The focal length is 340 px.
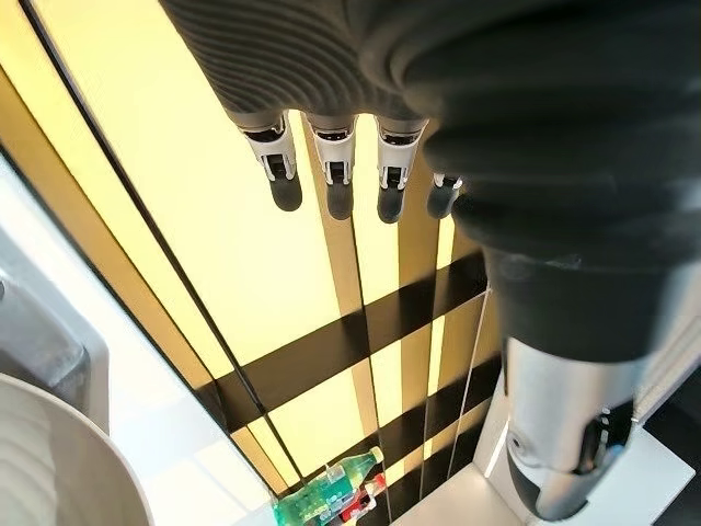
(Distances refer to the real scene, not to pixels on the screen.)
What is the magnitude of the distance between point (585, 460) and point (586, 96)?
0.300ft

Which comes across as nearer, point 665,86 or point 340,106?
point 665,86

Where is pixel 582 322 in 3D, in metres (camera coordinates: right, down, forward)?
(0.045, 0.008, 0.069)

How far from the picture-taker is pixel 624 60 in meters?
0.04

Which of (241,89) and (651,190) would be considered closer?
(651,190)

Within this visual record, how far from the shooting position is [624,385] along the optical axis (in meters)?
0.08

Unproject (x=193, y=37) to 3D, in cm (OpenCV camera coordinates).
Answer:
(-3.5, -5.1, 7.2)

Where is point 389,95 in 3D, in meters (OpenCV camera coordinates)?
(0.007, -0.044, 0.081)

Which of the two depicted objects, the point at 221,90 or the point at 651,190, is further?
the point at 221,90

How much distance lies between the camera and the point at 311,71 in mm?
77

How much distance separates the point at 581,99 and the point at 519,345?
53mm

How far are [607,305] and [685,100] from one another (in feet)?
0.12

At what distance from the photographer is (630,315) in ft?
0.21

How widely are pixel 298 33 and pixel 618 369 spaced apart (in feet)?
0.31

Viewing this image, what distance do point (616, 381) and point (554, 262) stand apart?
34 mm

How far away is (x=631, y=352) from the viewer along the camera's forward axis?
0.07 m

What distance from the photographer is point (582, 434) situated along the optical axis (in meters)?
0.09

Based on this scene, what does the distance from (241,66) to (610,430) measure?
12.3cm

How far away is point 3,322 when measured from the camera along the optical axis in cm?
26.7

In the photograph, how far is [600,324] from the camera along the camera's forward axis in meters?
0.07

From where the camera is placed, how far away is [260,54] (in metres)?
0.07
